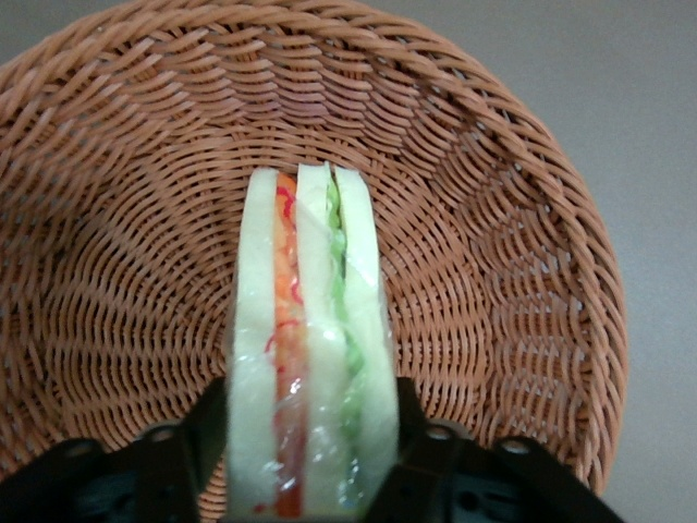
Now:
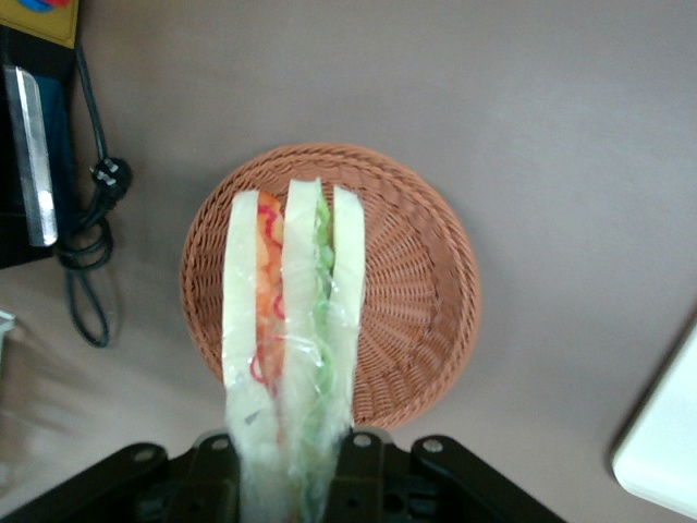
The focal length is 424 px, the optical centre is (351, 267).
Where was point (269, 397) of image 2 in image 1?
moved
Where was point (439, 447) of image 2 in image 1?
on the gripper
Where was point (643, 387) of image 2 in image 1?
out of view
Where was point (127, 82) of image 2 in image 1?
out of view
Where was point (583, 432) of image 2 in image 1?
out of view
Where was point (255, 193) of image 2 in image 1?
moved
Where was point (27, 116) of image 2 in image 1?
out of view
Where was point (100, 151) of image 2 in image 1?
out of view
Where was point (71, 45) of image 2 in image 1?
out of view
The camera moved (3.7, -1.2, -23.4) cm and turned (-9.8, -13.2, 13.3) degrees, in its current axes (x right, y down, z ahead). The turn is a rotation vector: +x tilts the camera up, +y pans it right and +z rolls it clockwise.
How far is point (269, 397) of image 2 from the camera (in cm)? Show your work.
In image 1: it moved, so can't triangulate
Estimated depth ≈ 12.2 cm
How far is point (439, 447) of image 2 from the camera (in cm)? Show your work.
In image 1: it moves with the camera, so can't triangulate
Estimated depth ≈ 11.0 cm
